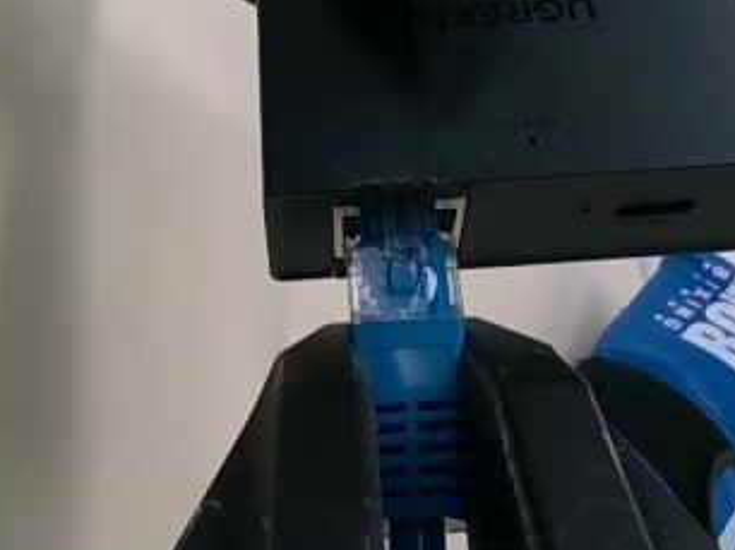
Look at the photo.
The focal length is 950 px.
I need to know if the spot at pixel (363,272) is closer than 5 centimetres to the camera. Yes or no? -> No
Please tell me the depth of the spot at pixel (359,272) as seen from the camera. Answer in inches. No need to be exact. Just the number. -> 4
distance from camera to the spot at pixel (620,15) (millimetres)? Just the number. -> 121
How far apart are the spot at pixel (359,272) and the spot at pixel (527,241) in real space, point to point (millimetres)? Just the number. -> 24
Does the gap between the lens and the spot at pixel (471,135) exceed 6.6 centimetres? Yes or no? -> Yes
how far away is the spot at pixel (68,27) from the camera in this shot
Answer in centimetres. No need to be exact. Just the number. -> 28
